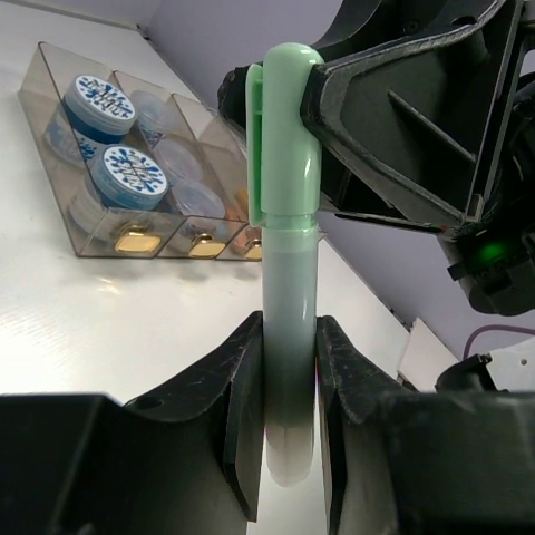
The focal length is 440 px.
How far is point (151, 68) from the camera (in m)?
0.675
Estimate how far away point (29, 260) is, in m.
0.340
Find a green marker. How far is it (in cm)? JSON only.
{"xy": [282, 151], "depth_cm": 10.4}
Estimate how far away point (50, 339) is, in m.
0.314
